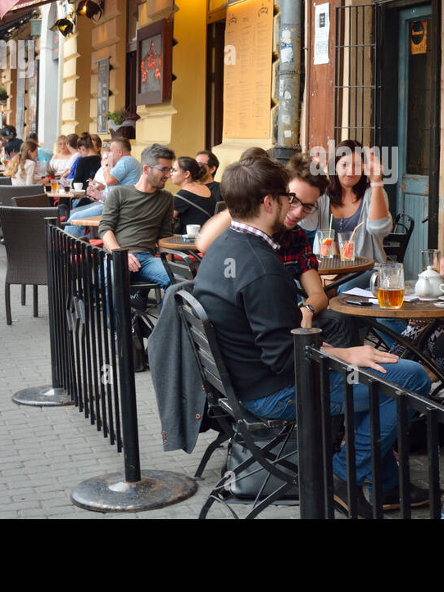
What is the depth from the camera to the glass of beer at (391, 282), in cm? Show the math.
Edges: (390, 262), (390, 308)
Real span across the line of sight ≈ 20.5 cm
Apparent span = 308 - 262 = 46 px
Focal length ≈ 1030 px
Depth = focal length · real span / apparent span = 1030 · 20.5 / 46 = 459.0 cm
